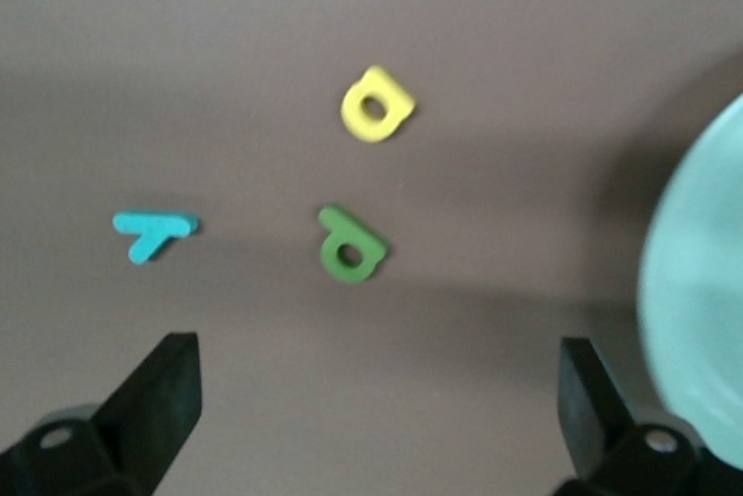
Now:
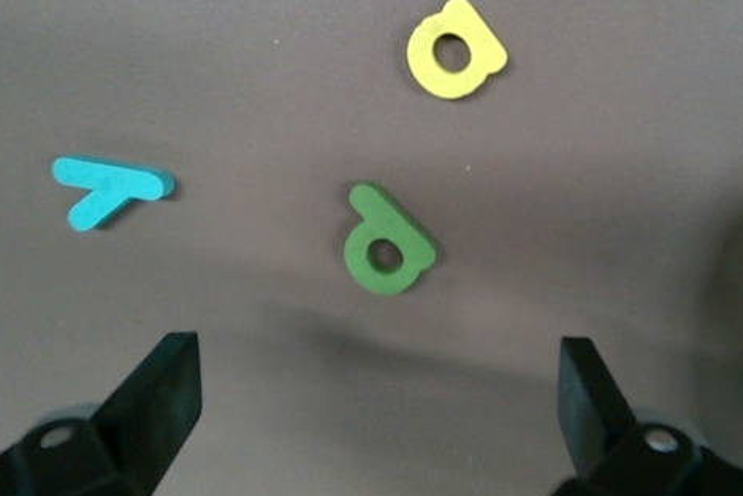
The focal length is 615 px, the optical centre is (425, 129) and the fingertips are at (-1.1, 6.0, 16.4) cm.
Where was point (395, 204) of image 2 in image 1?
[352, 217]
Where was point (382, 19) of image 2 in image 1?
[323, 86]
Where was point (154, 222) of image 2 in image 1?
[188, 252]
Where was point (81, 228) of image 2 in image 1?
[138, 262]
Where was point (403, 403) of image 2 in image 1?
[378, 361]
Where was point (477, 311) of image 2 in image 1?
[422, 287]
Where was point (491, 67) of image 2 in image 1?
[403, 114]
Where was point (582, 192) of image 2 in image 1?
[483, 194]
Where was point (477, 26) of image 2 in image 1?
[390, 85]
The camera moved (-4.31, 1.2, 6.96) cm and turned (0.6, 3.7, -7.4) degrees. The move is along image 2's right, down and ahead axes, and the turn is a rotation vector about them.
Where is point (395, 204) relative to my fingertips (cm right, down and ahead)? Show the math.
Same point in image 1: (352, 217)
Lens distortion: small
Without the rotation = (352, 217) rotated by (-0.6, -3.7, 7.4) degrees = (300, 212)
Shift in x = 300 − 395 = -95 px
Pixels from centre = 300 − 425 = -125 px
Depth = (focal length × move right − pixels from centre × move ahead) ÷ shift = (615 × (-4.31) − (-125) × 6.96) ÷ (-95) = (-2650.65 − (-870)) ÷ (-95) = -1780.65 ÷ (-95) = 18.7 cm
Right of the camera = (x − centre x) × depth ÷ focal length = (395 − 425) × 18.7 ÷ 615 = -0.9 cm
Down from the camera = (y − centre y) × depth ÷ focal length = (204 − 129) × 18.7 ÷ 615 = 2.3 cm
Offset = (right, down, depth) − fingertips = (-0.9, 2.3, 18.7) − (-1.1, 6.0, 16.4) = (0.2, -3.7, 2.3) cm
Between the fingers? no
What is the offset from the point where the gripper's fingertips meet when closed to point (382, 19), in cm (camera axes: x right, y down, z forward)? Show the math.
Same point in image 1: (323, 86)
Lens distortion: small
Without the rotation = (323, 86) rotated by (-0.6, -3.7, 7.4) degrees = (288, 76)
Shift in x = 288 − 382 = -94 px
Pixels from centre = 288 − 425 = -137 px
Depth = (focal length × move right − pixels from centre × move ahead) ÷ shift = (615 × (-4.31) − (-137) × 6.96) ÷ (-94) = (-2650.65 − (-953.52)) ÷ (-94) = -1697.13 ÷ (-94) = 18.1 cm
Right of the camera = (x − centre x) × depth ÷ focal length = (382 − 425) × 18.1 ÷ 615 = -1.3 cm
Down from the camera = (y − centre y) × depth ÷ focal length = (19 − 129) × 18.1 ÷ 615 = -3.2 cm
Offset = (right, down, depth) − fingertips = (-1.3, -3.2, 18.1) − (-1.1, 6.0, 16.4) = (-0.2, -9.2, 1.7) cm
Between the fingers? no
